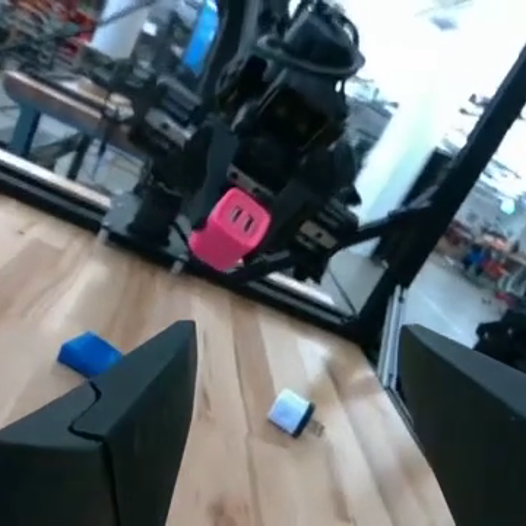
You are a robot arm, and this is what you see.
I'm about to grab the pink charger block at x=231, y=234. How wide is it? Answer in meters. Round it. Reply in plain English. The physical width of the pink charger block at x=231, y=234 comes out to 0.03 meters.
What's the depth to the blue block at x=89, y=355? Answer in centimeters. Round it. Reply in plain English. Looking through the camera, the blue block at x=89, y=355 is about 37 centimeters away.
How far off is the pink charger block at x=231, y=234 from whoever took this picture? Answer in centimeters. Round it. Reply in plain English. The distance between the lens and the pink charger block at x=231, y=234 is 28 centimeters.
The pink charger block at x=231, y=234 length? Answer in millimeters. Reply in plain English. Lengthwise, the pink charger block at x=231, y=234 comes in at around 50 millimeters.
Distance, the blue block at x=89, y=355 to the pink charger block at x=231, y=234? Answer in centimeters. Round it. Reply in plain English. In the real scene, the blue block at x=89, y=355 and the pink charger block at x=231, y=234 are separated by 17 centimeters, point to point.
